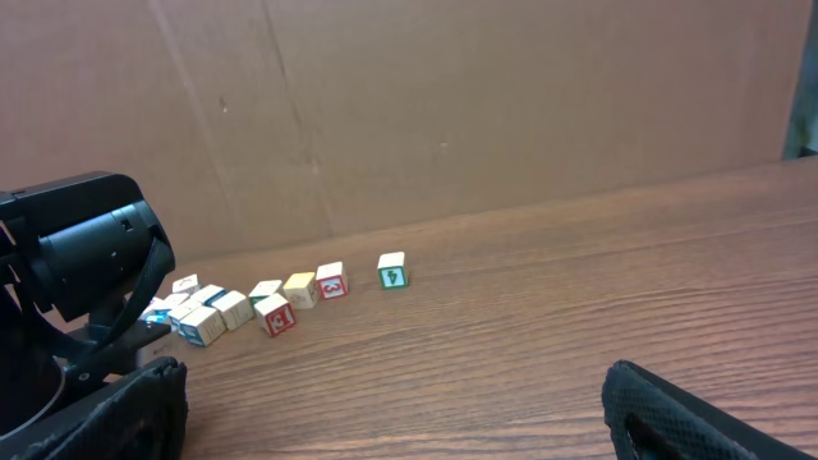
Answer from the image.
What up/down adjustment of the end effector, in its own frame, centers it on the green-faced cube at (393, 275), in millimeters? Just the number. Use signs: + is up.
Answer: -175
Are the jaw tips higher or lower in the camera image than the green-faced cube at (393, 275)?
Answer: lower
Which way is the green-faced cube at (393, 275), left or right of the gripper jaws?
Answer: left
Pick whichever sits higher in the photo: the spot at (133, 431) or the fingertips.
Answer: the fingertips
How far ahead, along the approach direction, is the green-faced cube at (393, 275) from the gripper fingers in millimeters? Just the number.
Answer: 338
